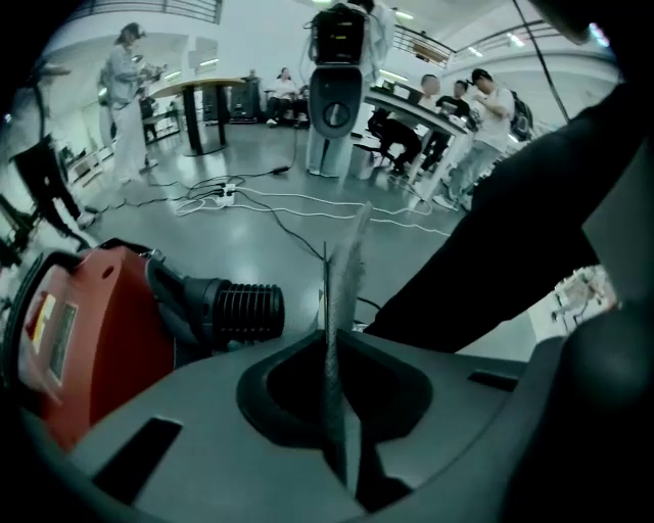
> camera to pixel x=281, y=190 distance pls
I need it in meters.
The depth is 0.925 meters.
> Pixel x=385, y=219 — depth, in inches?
I'd say 37.7 inches.
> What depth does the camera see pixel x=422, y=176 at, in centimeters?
194.8 centimeters.
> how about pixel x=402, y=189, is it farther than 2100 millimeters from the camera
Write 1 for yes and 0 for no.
0
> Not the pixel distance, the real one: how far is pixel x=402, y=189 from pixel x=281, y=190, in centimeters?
Estimated: 117.6 centimeters.
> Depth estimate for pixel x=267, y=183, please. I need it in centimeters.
95.5 centimeters, roughly.
